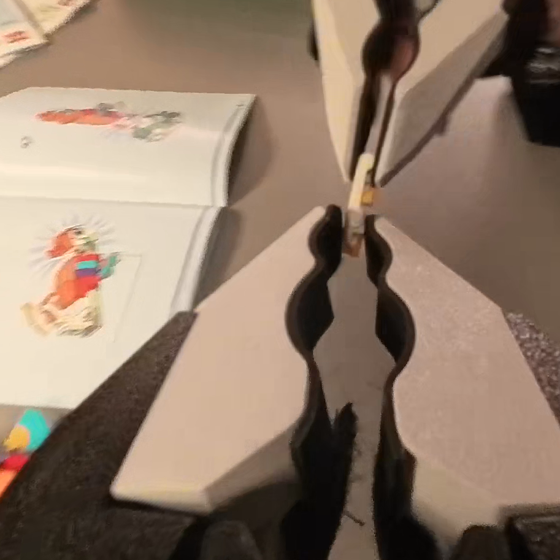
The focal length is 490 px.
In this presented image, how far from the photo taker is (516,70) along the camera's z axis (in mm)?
299

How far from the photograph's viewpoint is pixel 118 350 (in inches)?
9.99

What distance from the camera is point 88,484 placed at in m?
0.070

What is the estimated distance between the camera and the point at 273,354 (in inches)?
3.44

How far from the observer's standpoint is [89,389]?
0.806ft

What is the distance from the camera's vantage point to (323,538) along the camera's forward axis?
0.635ft

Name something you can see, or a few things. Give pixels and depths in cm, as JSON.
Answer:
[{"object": "table", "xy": [495, 190], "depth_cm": 28.9}, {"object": "open booklet", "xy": [36, 254], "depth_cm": 29.0}]
